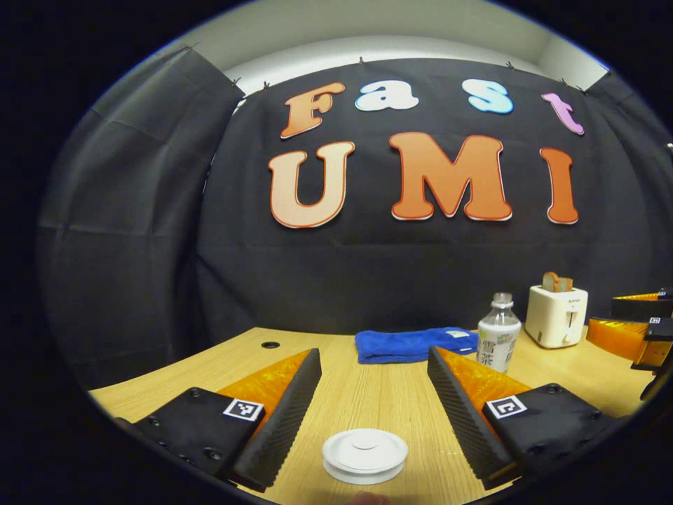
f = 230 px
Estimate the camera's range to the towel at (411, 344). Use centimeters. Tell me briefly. The camera sees the towel at (411, 344) at a depth of 50.7 cm.
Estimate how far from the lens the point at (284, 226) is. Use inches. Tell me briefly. The camera sees the point at (284, 226) at a depth of 29.4 in.
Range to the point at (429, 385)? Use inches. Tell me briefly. The point at (429, 385) is at a depth of 13.6 in.
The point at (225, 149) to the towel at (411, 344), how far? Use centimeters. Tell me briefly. The straight-line distance between the point at (225, 149) and the towel at (411, 344) is 111.6 cm.
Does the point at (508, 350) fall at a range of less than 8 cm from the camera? No
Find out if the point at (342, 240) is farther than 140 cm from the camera No
